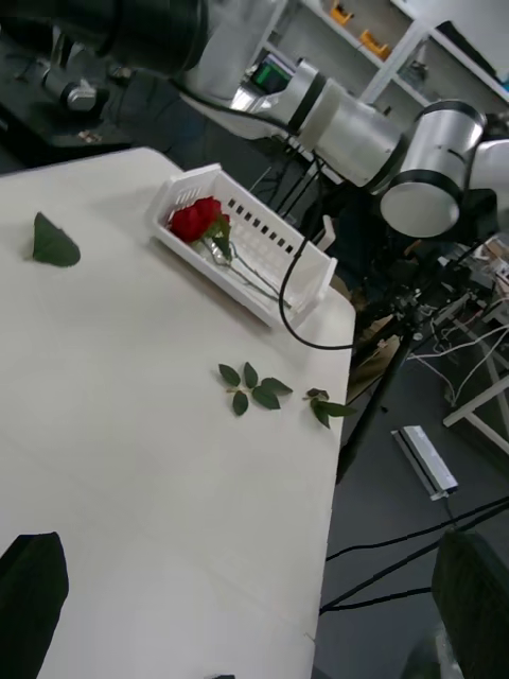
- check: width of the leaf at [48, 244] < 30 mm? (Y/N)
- N
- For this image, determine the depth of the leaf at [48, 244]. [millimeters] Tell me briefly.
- I'd say 613 mm.
